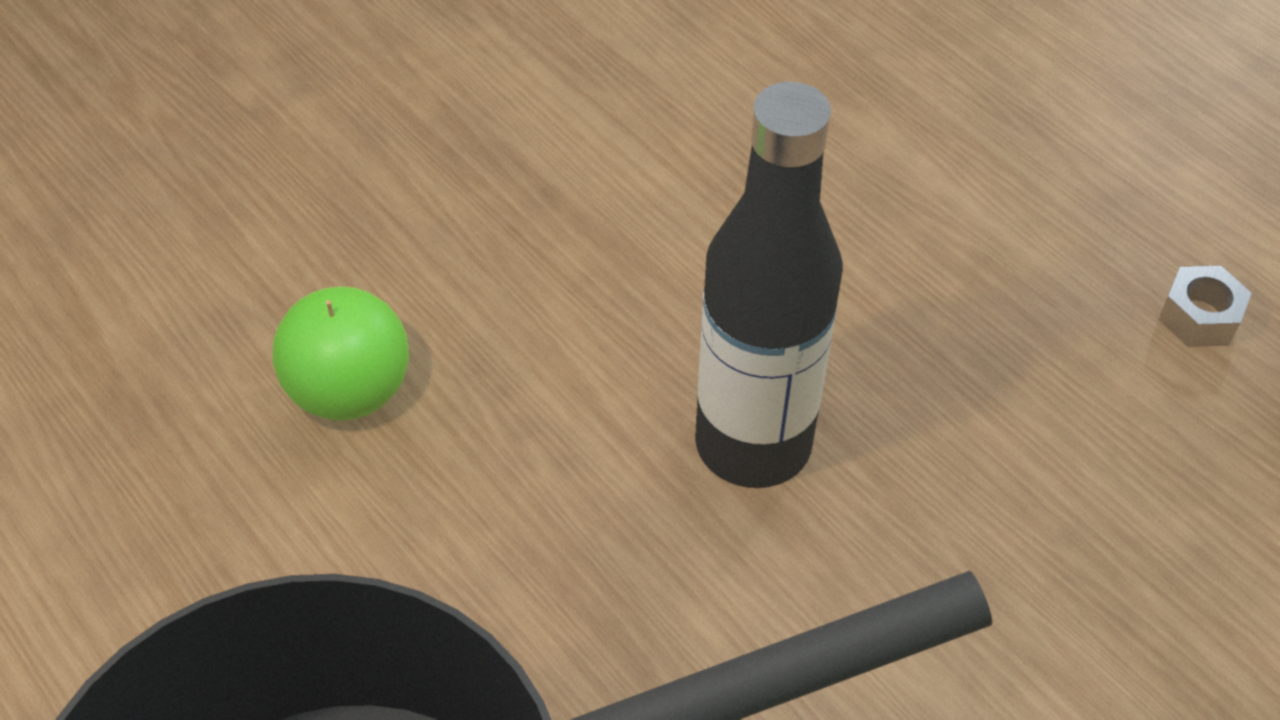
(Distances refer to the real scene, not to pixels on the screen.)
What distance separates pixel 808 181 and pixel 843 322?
0.738ft

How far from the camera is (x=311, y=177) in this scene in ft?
2.96

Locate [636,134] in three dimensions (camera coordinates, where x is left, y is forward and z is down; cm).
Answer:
(0.2, 92.3, -13.3)

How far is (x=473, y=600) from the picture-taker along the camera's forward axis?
74.0 centimetres

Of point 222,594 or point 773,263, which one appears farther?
point 773,263

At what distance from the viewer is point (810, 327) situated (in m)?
0.68

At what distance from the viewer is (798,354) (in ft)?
2.27

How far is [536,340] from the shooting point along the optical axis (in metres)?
0.83

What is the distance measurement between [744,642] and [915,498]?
4.63 inches

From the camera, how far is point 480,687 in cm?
64.3

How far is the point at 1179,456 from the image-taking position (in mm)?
790

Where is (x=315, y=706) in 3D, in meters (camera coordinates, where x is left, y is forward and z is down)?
(0.145, 0.699, 0.155)

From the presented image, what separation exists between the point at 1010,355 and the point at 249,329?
40.4 cm

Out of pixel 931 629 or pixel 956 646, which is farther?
pixel 956 646

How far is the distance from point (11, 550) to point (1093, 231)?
0.59m

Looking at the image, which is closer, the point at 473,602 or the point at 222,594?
the point at 222,594

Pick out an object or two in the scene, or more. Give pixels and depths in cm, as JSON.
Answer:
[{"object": "bottle", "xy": [770, 300], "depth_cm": 66.2}]

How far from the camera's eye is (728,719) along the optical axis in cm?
58.0
